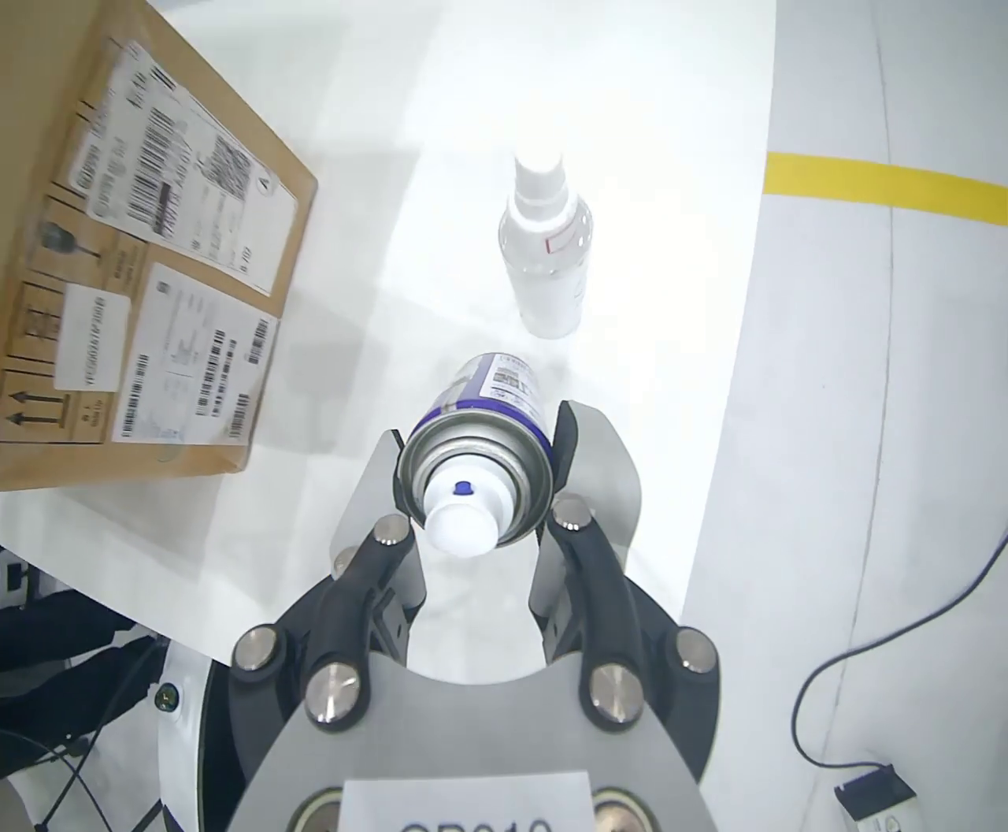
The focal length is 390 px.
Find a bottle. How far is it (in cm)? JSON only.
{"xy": [544, 235], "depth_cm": 13.6}
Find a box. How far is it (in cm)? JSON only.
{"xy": [166, 356], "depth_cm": 21.7}
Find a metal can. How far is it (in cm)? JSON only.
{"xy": [484, 423], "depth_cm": 9.6}
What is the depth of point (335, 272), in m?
0.287
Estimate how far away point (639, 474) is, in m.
0.238
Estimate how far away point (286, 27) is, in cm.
30.2
